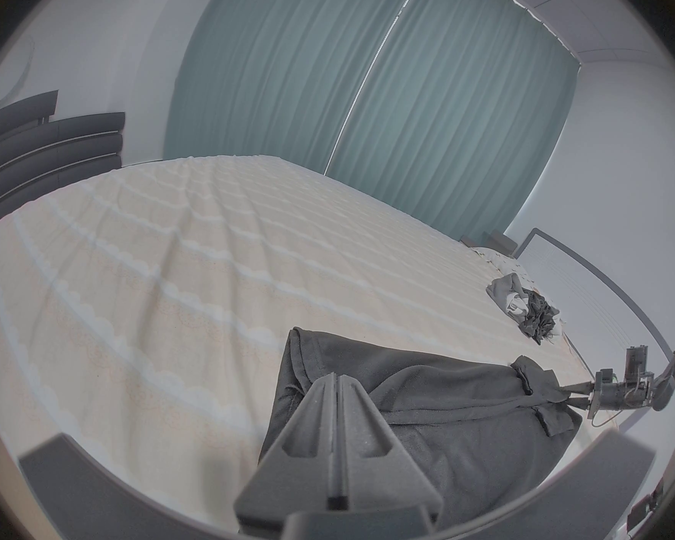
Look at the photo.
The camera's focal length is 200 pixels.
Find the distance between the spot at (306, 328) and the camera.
It's about 0.202 meters away.
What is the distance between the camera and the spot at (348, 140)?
Close to 1.330 meters.
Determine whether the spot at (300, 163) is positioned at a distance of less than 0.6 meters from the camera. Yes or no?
No
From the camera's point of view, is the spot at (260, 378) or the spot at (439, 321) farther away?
The spot at (439, 321) is farther.
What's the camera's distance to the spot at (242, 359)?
Roughly 0.145 meters from the viewpoint.
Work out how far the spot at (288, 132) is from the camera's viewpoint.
1.319 meters.
